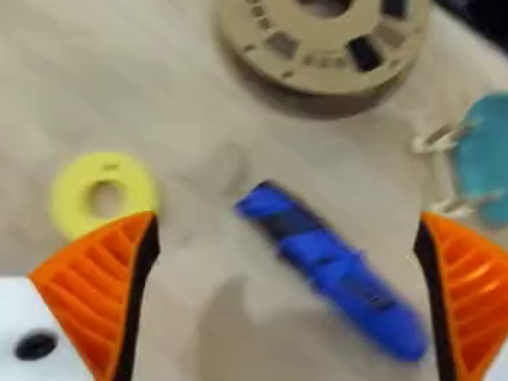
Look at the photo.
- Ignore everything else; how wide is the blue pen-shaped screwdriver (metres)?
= 0.050
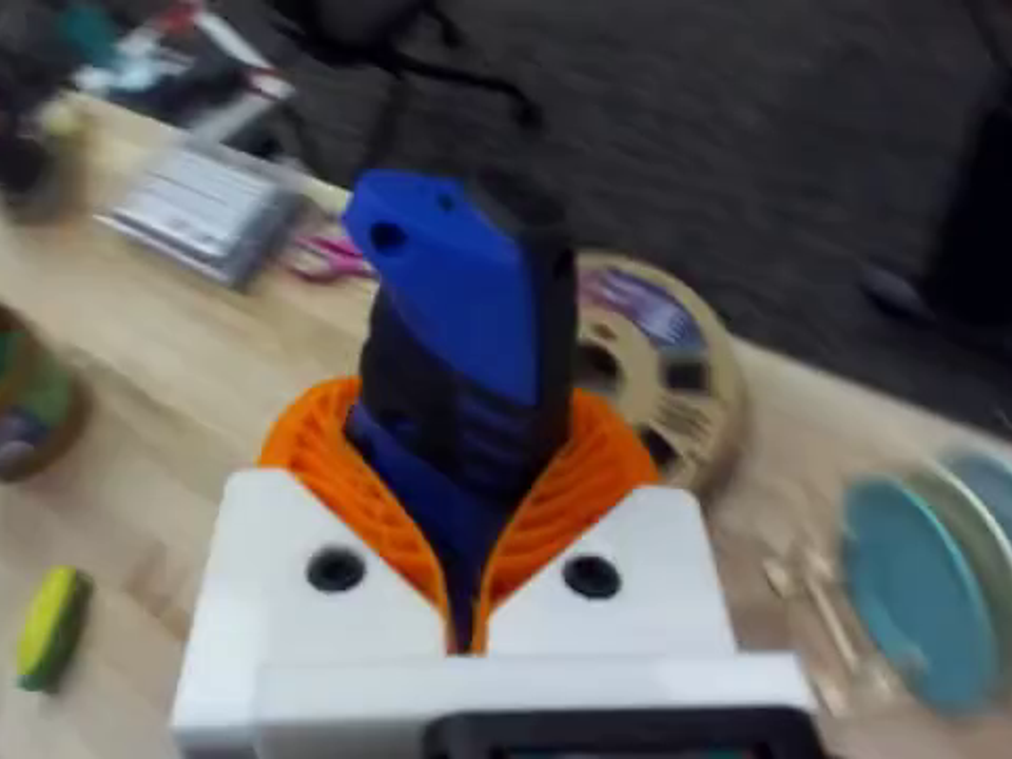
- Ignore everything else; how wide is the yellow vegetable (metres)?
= 0.043
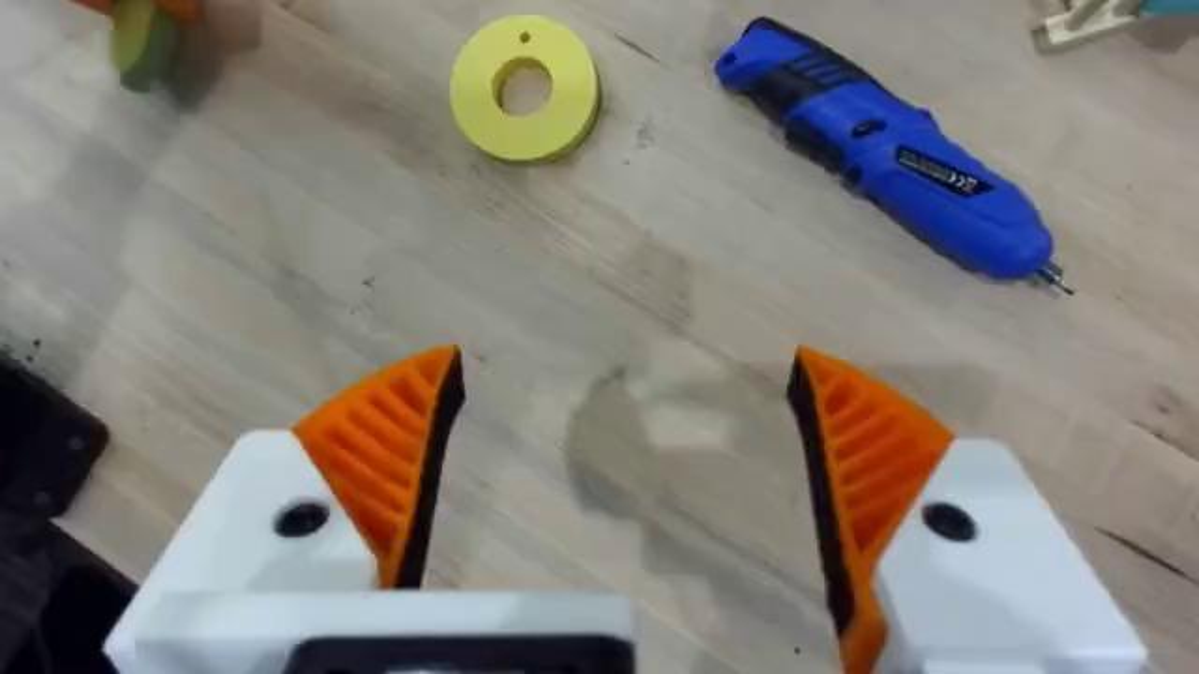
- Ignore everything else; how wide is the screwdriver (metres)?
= 0.052
